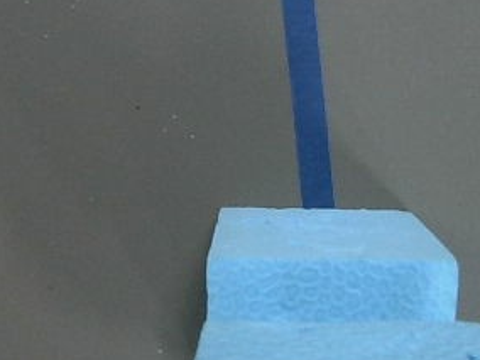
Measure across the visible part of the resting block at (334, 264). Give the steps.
Physical span ≈ 5.7 cm
Endpoints: (208, 264), (455, 264)
Span in the image = 455 − 208 = 247 px
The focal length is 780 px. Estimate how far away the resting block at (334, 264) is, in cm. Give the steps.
Distance = focal length × physical span / span in the image = 780 × 5.7 / 247 = 18.0 cm
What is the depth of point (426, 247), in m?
0.19
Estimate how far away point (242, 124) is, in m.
0.24
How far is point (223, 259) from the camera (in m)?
0.18
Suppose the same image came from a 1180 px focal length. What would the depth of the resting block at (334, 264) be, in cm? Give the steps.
Distance = focal length × physical span / span in the image = 1180 × 5.7 / 247 = 27.2 cm
